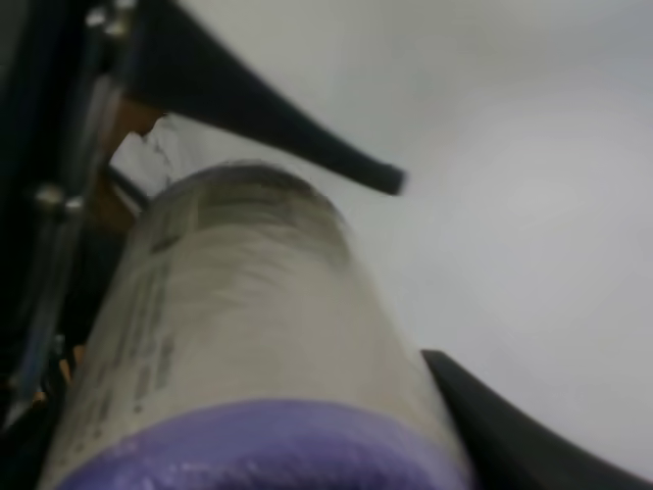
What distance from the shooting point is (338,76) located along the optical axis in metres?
0.531

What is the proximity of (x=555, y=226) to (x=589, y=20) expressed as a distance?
13.3 cm

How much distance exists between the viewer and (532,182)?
16.36 inches

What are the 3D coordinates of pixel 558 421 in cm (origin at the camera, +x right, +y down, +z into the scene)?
(13.8, 9.9, 38.4)

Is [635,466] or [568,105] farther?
[568,105]

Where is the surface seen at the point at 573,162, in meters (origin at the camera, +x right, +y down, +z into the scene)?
(0.153, -0.060, 0.401)

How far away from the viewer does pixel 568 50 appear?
41.2cm

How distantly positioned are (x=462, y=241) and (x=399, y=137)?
10.1 centimetres

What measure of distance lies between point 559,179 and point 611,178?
0.031 m

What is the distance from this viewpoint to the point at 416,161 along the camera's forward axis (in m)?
0.472

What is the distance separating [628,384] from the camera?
0.363 meters

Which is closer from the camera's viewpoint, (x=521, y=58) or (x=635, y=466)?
(x=635, y=466)

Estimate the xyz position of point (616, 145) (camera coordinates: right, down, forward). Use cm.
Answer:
(17.4, -6.9, 38.6)

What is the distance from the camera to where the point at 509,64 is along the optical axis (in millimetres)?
436

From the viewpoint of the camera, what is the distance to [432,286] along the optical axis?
0.450m

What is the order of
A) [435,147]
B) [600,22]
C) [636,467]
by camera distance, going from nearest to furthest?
[636,467], [600,22], [435,147]

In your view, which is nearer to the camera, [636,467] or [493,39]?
[636,467]

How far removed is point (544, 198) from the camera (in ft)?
1.341

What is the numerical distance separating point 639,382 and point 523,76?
211 millimetres

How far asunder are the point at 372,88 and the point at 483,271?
7.10 inches

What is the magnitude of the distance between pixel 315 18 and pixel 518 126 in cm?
22.1

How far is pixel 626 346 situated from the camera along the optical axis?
0.367m

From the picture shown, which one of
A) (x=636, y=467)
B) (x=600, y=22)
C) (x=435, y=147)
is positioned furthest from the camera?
(x=435, y=147)
